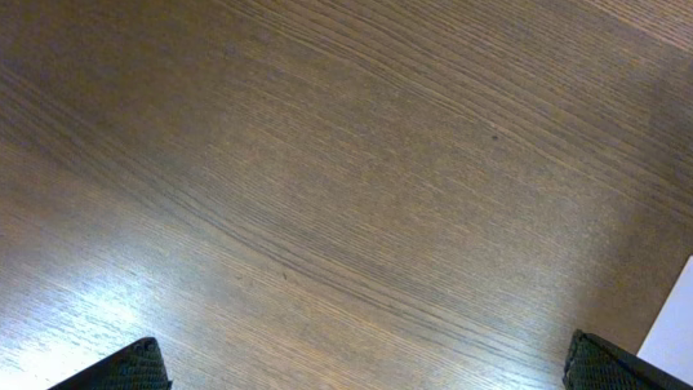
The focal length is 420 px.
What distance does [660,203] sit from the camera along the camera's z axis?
292 mm

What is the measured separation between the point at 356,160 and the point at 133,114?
181 millimetres

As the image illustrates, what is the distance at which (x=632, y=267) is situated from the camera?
11.86 inches

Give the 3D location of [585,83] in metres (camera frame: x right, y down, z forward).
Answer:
(0.170, -0.080, 0.289)

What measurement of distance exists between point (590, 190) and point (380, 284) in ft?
0.572

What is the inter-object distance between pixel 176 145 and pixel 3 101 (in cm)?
14.9

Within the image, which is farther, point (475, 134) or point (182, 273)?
point (182, 273)

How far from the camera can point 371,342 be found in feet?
1.119

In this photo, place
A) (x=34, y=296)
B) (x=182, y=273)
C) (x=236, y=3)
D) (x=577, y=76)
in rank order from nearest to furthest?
(x=577, y=76)
(x=236, y=3)
(x=182, y=273)
(x=34, y=296)

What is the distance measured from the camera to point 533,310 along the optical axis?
31.7cm

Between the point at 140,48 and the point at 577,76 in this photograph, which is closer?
the point at 577,76

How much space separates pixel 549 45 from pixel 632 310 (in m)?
0.211

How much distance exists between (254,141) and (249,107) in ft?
0.084

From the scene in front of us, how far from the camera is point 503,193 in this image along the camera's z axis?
1.012 ft

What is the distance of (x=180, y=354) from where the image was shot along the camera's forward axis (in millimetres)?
369

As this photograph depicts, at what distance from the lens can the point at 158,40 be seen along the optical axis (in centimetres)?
33.2

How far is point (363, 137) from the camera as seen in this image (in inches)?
12.54

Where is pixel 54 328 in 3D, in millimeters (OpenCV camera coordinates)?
(-260, 120, 383)

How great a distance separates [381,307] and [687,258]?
235 mm

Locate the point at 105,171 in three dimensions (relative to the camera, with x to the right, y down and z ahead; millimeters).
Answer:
(-197, -19, 354)

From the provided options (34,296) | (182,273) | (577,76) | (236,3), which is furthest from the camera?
(34,296)

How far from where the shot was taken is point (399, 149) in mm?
316

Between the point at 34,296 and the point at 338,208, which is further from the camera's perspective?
the point at 34,296
